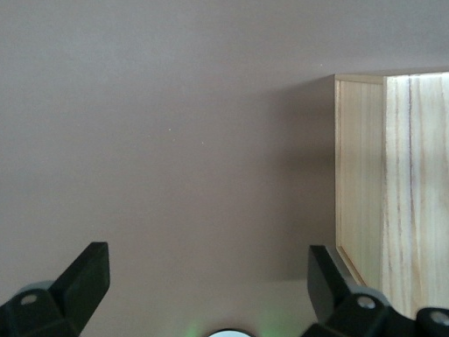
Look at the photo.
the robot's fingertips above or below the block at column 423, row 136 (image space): Below.
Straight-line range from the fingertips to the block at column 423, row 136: 14.4 inches.
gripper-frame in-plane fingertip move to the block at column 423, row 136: Right by 9.9 inches, up by 1.5 inches.
